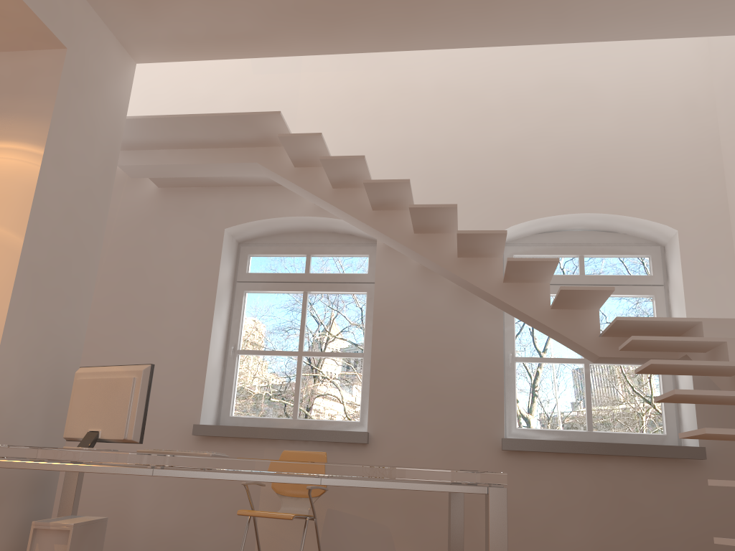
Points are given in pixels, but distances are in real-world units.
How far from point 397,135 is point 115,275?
266 cm

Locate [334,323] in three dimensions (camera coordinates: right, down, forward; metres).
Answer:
(-0.37, 0.54, 7.17)

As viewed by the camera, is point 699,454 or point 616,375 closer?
point 699,454

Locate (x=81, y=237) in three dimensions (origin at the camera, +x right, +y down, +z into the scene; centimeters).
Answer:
(-174, -23, 387)

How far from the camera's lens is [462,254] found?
13.9 feet

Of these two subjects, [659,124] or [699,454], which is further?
[659,124]

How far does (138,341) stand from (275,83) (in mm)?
2560

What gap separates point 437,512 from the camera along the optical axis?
14.6ft

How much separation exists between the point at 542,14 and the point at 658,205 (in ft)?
6.26

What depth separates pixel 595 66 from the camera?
17.5 ft

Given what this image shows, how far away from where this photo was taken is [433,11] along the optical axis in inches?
151

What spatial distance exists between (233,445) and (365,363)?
1.21 metres

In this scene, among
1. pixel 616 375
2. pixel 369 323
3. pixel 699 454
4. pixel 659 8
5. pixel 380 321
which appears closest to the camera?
pixel 659 8

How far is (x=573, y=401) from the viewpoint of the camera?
6555 millimetres

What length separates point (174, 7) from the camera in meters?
3.92

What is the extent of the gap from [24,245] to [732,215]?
15.6ft

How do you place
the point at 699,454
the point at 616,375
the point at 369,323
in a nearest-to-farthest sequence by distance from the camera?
the point at 699,454 → the point at 369,323 → the point at 616,375

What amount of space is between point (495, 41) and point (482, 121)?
129cm

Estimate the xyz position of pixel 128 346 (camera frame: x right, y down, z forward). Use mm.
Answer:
(-1946, 581, 5175)

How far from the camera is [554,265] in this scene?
382cm

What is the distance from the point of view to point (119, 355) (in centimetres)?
516

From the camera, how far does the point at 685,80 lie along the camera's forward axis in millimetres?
5178

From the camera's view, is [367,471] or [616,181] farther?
[616,181]
